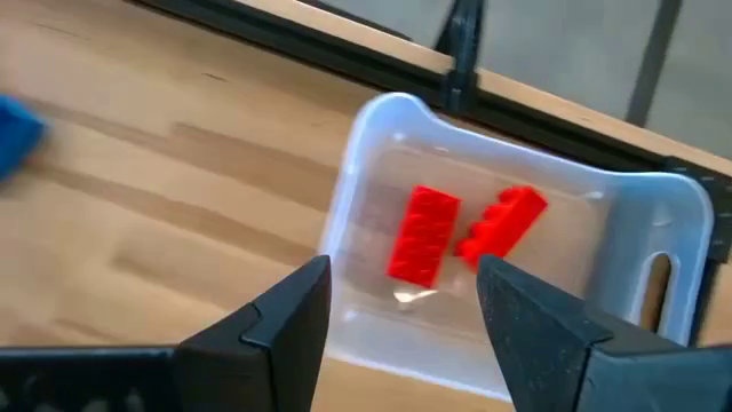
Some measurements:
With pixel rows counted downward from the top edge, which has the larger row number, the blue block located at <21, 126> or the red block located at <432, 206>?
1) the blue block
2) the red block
2
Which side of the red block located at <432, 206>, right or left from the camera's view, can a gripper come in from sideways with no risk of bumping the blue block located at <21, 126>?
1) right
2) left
1
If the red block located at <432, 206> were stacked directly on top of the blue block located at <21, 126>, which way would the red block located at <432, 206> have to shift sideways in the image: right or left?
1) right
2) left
2
